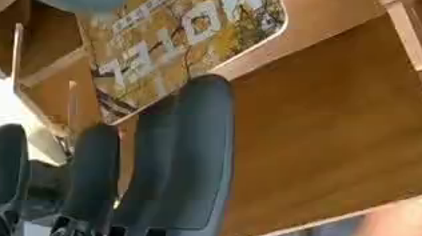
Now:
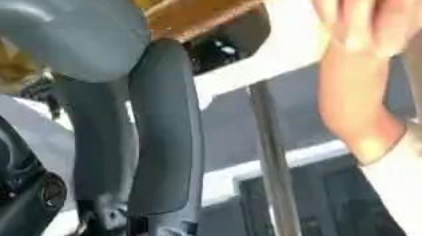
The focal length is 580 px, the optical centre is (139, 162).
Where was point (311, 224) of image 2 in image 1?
out of view
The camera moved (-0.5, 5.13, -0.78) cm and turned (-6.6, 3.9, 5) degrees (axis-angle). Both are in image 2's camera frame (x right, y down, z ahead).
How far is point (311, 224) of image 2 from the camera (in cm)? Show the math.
In image 1: out of view, so can't triangulate
Estimated depth ≈ 356.4 cm
